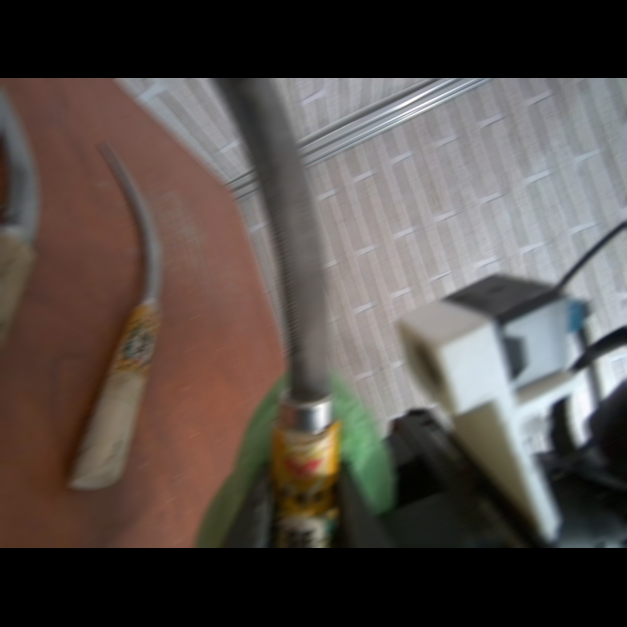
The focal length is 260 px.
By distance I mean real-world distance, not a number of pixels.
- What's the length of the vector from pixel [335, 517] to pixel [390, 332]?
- about 22.5 inches
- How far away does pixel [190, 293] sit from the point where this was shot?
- about 12.4 inches
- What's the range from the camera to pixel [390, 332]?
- about 24.5 inches
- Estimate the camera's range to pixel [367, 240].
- about 24.5 inches
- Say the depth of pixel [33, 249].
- about 6.4 inches
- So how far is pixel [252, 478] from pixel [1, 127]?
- about 10.0 inches
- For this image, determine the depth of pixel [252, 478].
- about 3.4 inches
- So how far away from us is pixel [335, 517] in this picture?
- about 3.0 inches
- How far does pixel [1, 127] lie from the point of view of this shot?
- about 6.5 inches
